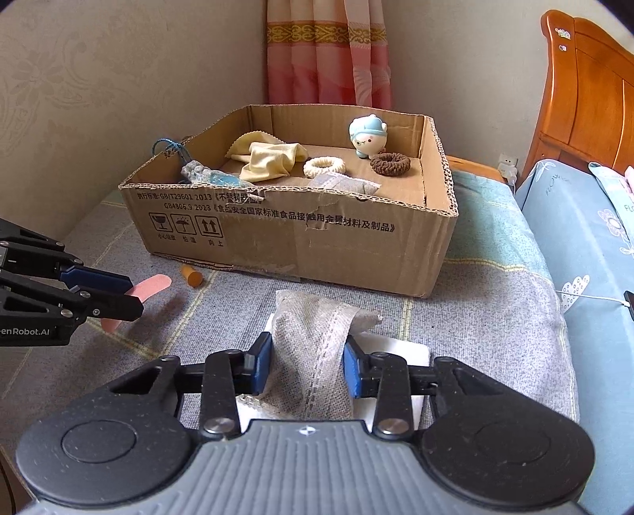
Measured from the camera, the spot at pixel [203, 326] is 20 cm away.
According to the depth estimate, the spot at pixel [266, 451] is 5 cm from the camera.
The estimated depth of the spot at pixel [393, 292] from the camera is 21 cm.
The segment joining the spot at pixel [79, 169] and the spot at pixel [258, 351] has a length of 41 cm.
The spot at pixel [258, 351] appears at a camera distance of 11 cm.
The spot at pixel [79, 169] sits 31 cm from the camera.
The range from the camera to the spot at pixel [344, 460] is 5 cm.
